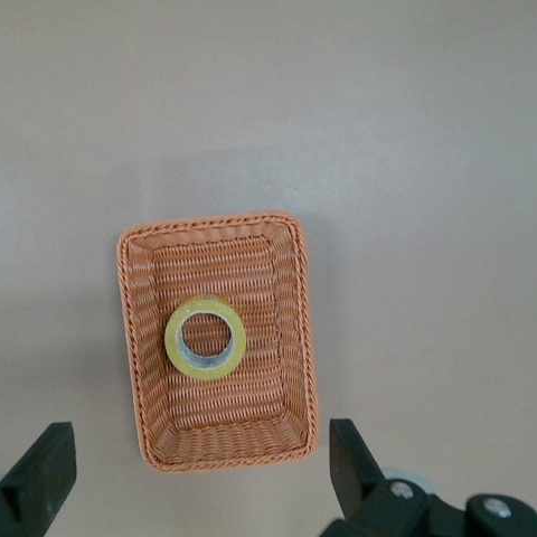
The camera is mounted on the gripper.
The tape at (204, 368) lies at roughly 59.2 centimetres from the camera.
The width across the tape at (204, 368) works out to 10.9 centimetres.
